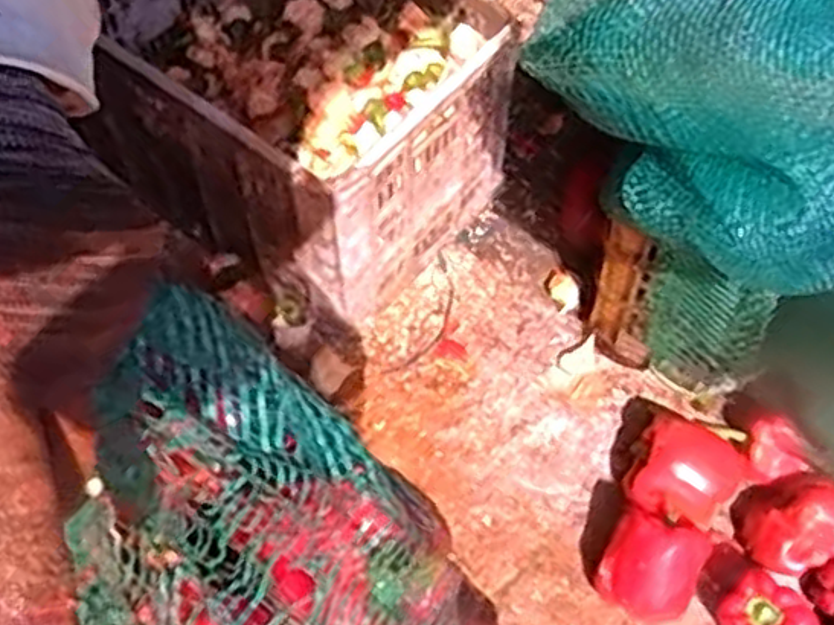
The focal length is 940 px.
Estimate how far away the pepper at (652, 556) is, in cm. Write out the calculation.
Endpoints: (671, 523), (632, 617)
True size: about 9.8 cm
Size in the image = sqrt((671 - 632)^2 + (617 - 523)^2) = 102 px
Depth = focal length * true size / size in the image = 940 * 9.8 / 102 = 90.3 cm
